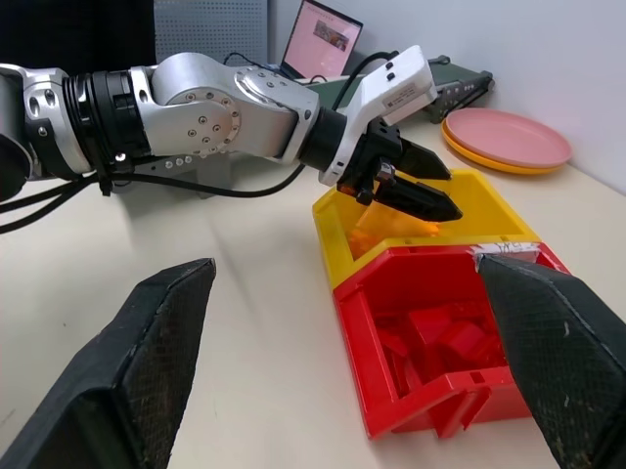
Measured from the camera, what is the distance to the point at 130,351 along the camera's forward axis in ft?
0.20

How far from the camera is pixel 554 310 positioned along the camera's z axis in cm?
7.2

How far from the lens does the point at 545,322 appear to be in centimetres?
7.4

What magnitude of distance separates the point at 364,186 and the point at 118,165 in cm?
17.4

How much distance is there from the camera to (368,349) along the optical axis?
0.888 feet

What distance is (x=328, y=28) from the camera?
1.14 meters

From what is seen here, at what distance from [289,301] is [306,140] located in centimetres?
14.5

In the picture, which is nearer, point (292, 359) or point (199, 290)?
point (199, 290)

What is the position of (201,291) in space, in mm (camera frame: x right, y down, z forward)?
(-26, 14, 92)

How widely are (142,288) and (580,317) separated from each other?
0.08m

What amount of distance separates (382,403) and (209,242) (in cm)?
23.8

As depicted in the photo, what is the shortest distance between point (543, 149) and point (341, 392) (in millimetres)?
541

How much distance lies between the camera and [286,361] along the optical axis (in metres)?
0.30

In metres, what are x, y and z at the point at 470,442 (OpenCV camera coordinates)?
(0.113, 0.145, 0.266)

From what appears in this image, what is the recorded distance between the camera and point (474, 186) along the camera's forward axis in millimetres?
389

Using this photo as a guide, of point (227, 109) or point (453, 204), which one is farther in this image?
point (453, 204)

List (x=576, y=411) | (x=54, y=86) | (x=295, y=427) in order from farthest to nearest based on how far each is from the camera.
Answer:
(x=295, y=427) > (x=54, y=86) > (x=576, y=411)

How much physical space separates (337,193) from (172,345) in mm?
325

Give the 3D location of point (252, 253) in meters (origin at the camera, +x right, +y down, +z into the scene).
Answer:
(-0.056, 0.019, 0.392)

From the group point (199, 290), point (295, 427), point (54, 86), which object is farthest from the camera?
point (295, 427)

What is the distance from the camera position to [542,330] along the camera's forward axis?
2.95 inches

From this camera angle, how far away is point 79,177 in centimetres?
25.9

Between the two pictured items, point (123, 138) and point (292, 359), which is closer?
point (123, 138)
